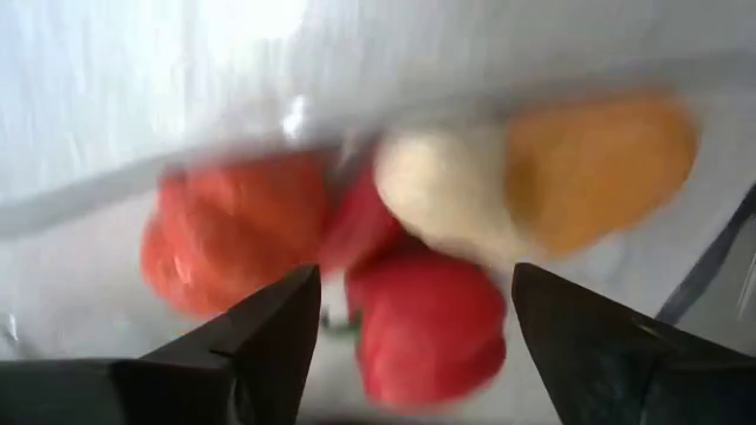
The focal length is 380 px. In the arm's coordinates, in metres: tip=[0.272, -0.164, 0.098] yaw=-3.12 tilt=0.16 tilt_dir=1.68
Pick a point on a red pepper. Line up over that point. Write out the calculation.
Red pepper: at (424, 337)
Spot straight below the gripper: (398, 153)
Gap right in the picture ≈ 0.010 m
Gap up in the picture ≈ -0.061 m
Picture right, in the arm's axes = (cos(yaw), sin(yaw)) = (cos(-3.12), sin(-3.12)) = (-1.000, -0.022)
Picture up, in the arm's axes = (-sin(yaw), cos(yaw)) = (0.022, -1.000)
Move = gap right × picture right + gap up × picture up = 0.010 × (-1.000, -0.022) + (-0.061) × (0.022, -1.000) = (-0.011, 0.061) m
Target = tip + move = (0.272, -0.164) + (-0.011, 0.061) = (0.261, -0.103) m
Length of the move = √((-0.011)² + 0.061²) = 0.062 m
Lined up already (within 0.02 m)? 0.062 ≥ 0.02, so no
